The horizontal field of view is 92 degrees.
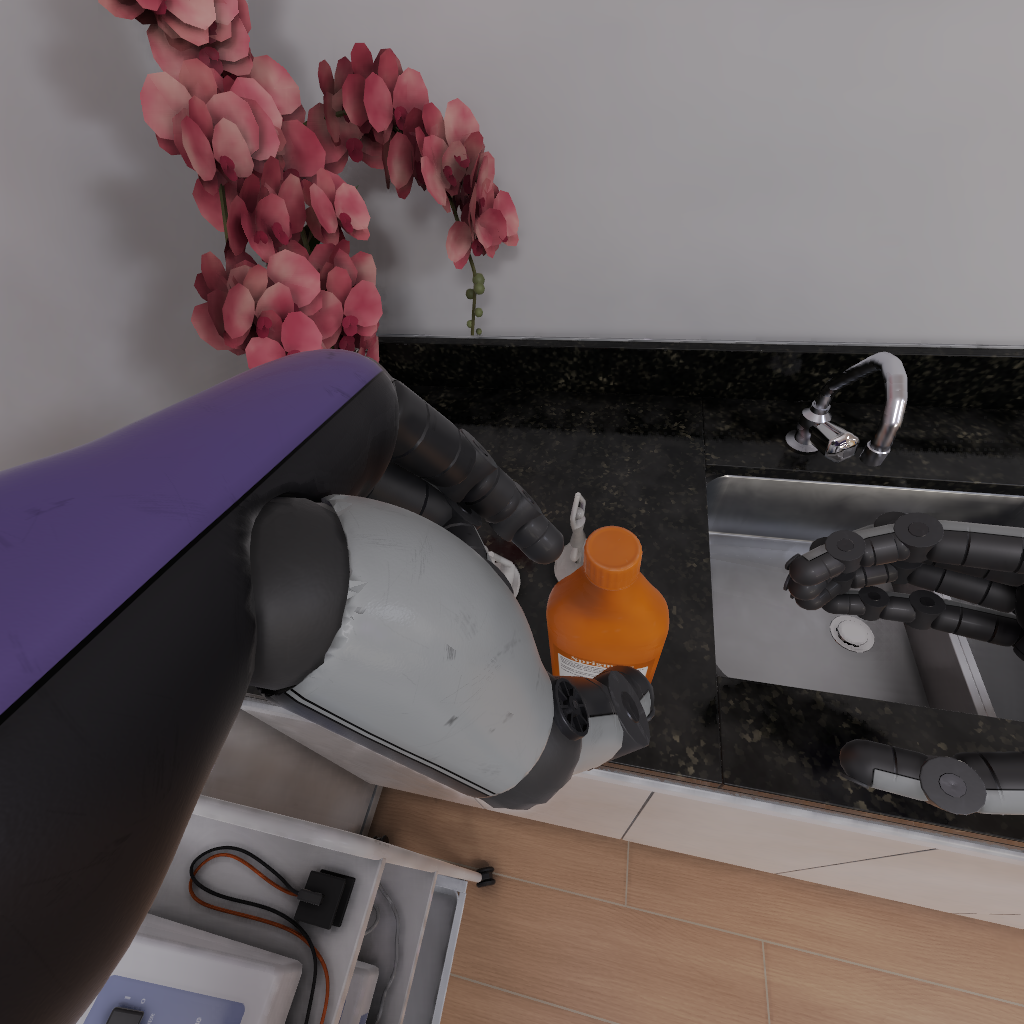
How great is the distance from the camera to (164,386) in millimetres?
617

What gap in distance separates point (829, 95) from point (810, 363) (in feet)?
1.03

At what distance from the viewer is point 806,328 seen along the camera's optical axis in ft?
2.27

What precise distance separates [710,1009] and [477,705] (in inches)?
56.63

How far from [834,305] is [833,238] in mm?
92

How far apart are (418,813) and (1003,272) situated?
5.156 feet

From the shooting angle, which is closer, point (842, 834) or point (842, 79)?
point (842, 79)

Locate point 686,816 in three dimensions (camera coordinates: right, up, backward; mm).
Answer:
(271, -472, -757)

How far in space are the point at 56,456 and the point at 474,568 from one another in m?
0.07

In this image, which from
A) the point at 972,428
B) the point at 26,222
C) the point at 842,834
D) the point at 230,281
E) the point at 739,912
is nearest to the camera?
the point at 230,281

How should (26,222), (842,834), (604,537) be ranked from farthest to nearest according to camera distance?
1. (842,834)
2. (26,222)
3. (604,537)

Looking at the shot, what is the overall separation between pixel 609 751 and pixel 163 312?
28.40 inches

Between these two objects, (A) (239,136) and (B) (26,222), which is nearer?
(A) (239,136)

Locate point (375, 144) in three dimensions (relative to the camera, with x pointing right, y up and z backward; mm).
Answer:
(-148, 400, -531)

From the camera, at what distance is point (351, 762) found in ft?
3.40

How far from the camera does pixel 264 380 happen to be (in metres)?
0.12

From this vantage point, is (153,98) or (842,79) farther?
(842,79)

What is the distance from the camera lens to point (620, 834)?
1083 mm

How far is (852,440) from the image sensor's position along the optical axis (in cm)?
60.6

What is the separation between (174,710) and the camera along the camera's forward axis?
64 millimetres

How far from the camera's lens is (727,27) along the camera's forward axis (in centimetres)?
47.8

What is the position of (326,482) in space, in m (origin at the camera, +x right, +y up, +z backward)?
(-0.043, 0.007, -0.113)

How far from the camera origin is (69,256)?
50.1 cm
